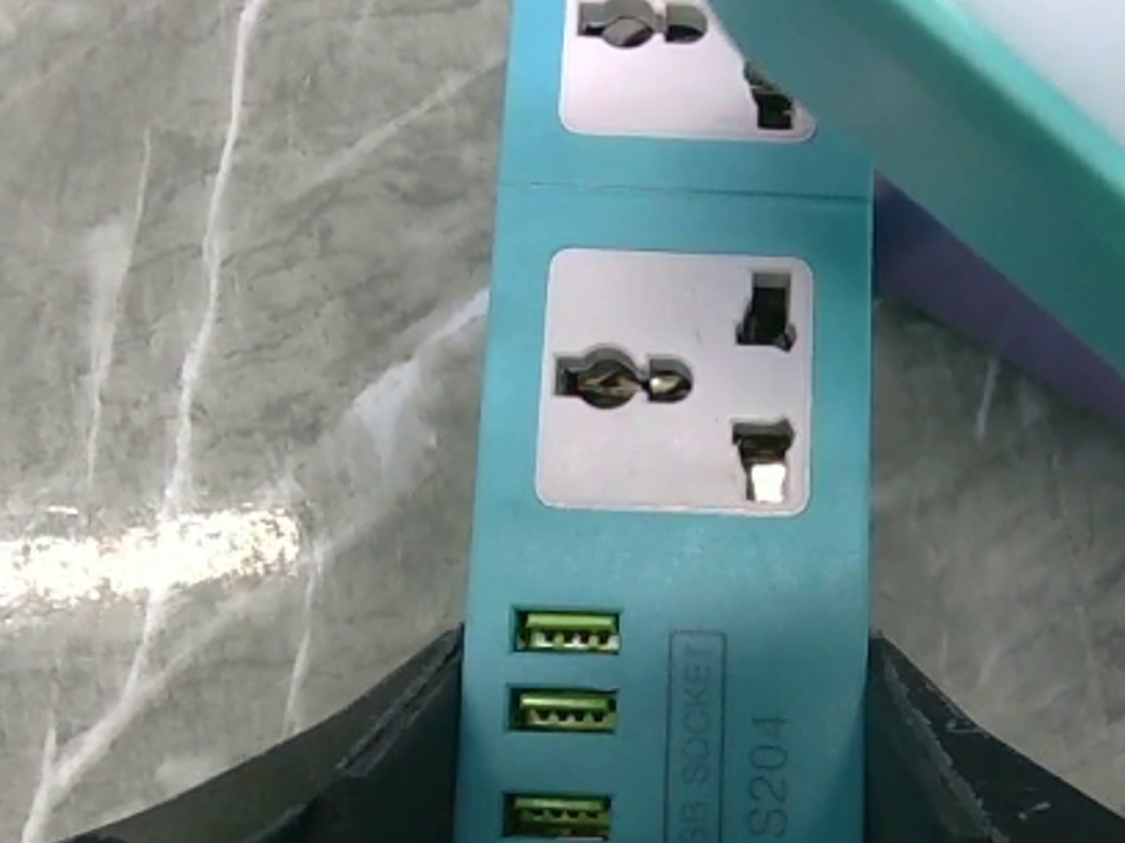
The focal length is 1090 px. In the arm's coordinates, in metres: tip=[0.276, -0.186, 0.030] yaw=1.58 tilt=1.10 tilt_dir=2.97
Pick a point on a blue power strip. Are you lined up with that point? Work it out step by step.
Blue power strip: pixel (659, 805)
Going straight down, the gripper lands at: (671, 658)
Error right in the picture ≈ -0.007 m
Error up in the picture ≈ -0.018 m
Picture right, in the arm's axes = (cos(yaw), sin(yaw)) = (cos(1.58), sin(1.58)) = (-0.009, 1.000)
Picture up, in the arm's axes = (-sin(yaw), cos(yaw)) = (-1.000, -0.009)
Move = error right × picture right + error up × picture up = -0.007 × (-0.009, 1.000) + (-0.018) × (-1.000, -0.009) = (0.018, -0.007) m
Target = tip + move = (0.276, -0.186) + (0.018, -0.007) = (0.294, -0.193) m
Distance to move = √(0.018² + (-0.007)²) = 0.019 m
Lined up (within 0.02 m)? 0.019 < 0.02, so yes
